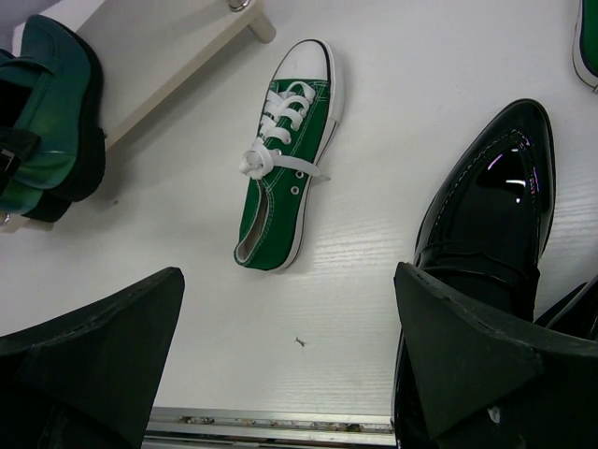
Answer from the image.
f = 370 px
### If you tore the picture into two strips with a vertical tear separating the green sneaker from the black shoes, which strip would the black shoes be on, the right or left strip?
Right.

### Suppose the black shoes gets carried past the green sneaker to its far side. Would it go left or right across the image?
Left.

